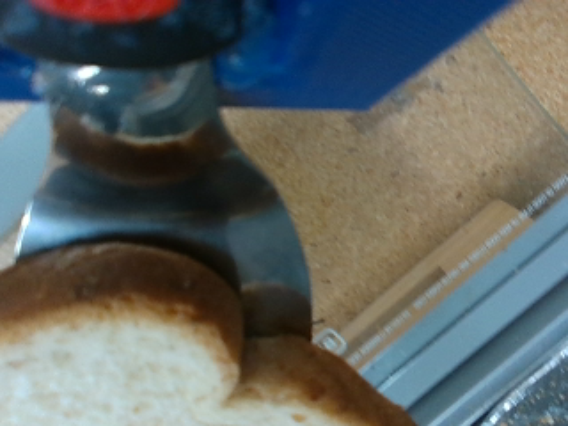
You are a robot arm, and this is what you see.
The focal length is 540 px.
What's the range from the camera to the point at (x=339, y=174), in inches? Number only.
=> 10.1
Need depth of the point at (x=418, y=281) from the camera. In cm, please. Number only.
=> 26.4
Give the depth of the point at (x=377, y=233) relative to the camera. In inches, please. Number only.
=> 10.5
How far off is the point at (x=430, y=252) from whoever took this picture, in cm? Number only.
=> 27.3
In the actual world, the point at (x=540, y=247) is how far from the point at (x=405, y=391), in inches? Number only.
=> 2.9
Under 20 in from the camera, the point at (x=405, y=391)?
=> yes
